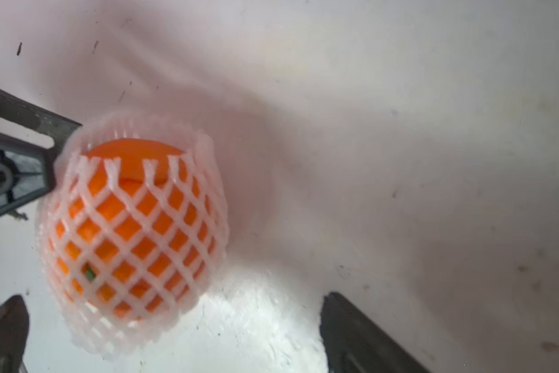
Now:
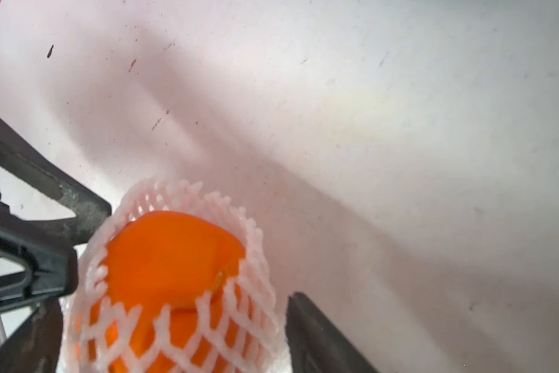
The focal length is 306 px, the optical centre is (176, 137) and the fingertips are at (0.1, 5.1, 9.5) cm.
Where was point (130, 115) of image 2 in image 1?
[101, 89]
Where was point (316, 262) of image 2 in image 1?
[268, 188]
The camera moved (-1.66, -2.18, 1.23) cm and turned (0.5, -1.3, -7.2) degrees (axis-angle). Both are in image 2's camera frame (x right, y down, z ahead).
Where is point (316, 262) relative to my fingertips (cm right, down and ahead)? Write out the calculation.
Match in image 1: (268, 188)
Lens distortion: small
Corrected for the turn = (268, 188) rotated by (-0.5, 1.3, 7.2) degrees = (268, 203)
Parallax in y = 203 - 262 = -59 px
Pixels from centre = 203 - 137 = 66 px
Depth = (focal length × move down - pixels from centre × move ahead) / parallax = (306 × (-2.18) - 66 × 1.23) / (-59) = (-667.08 - 81.18) / (-59) = -748.26 / (-59) = 12.7 cm
Right of the camera ≈ 5.8 cm
Down from the camera ≈ 4.9 cm
Offset = (right, down, depth) - fingertips = (5.8, 4.9, 12.7) - (0.1, 5.1, 9.5) = (5.7, -0.2, 3.2) cm
Between the fingers? no
